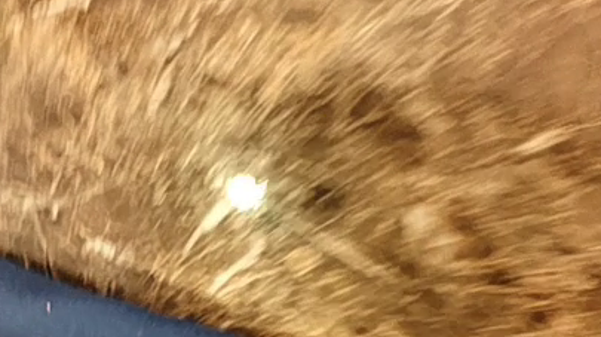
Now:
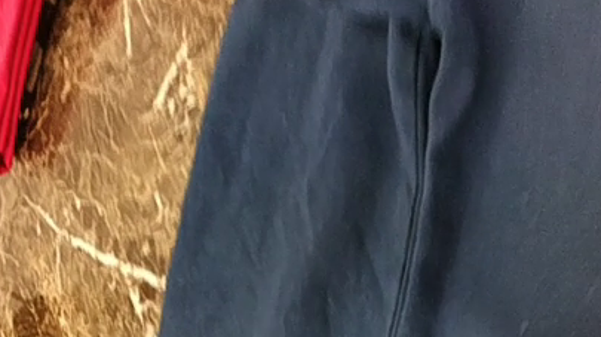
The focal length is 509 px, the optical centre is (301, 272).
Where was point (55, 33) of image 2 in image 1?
out of view
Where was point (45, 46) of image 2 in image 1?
out of view
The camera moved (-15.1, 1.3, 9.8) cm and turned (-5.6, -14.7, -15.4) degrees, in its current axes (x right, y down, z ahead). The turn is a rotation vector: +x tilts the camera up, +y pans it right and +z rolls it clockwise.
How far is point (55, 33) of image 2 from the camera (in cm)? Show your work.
Same point in image 1: out of view, so can't triangulate
Depth ~ 35.7 cm
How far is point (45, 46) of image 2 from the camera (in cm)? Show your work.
Same point in image 1: out of view, so can't triangulate
Depth ~ 36.7 cm
